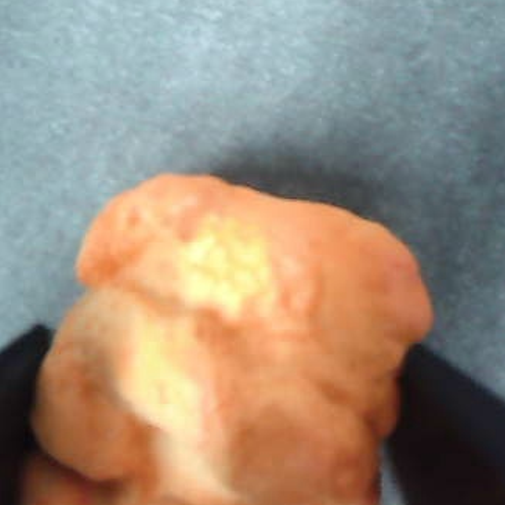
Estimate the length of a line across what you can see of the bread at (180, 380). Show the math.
True size: about 5.2 cm
Edges: (50, 349), (388, 431)
Apparent size = sqrt((388 - 50)^2 + (431 - 349)^2) = 348 px
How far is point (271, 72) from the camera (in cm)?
14.2
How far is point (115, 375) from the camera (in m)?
0.099
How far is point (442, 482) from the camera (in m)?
0.093
